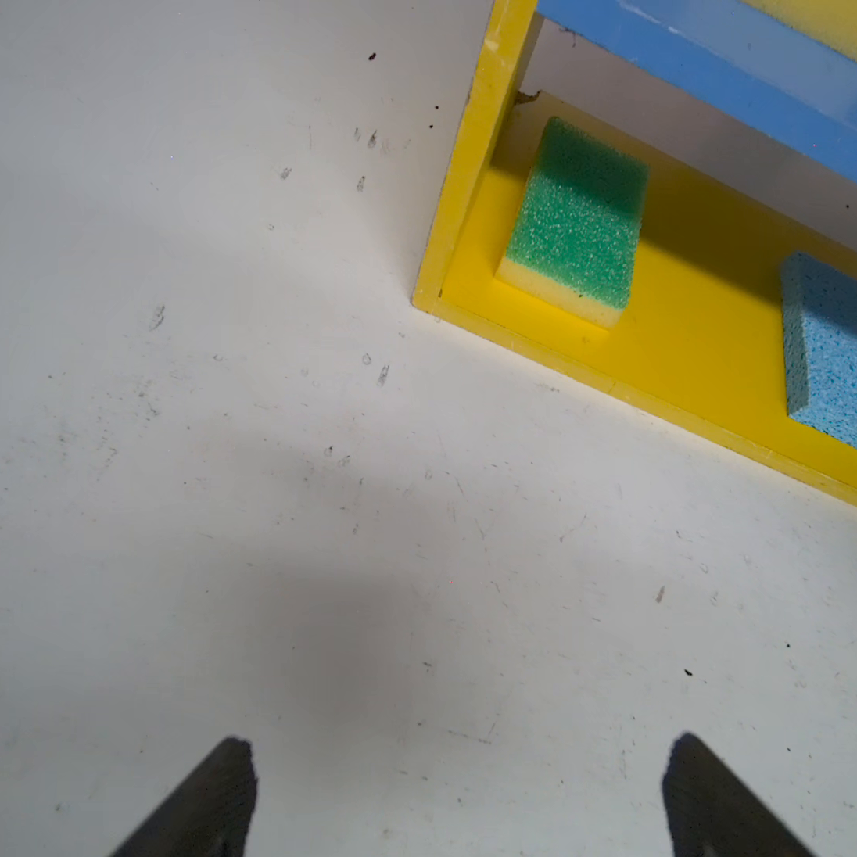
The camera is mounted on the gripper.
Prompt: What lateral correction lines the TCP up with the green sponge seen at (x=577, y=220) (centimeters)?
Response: 6.4 cm right

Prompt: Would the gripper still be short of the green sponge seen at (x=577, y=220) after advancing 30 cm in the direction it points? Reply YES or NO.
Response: NO

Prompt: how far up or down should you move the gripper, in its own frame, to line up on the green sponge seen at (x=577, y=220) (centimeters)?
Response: 6.7 cm up

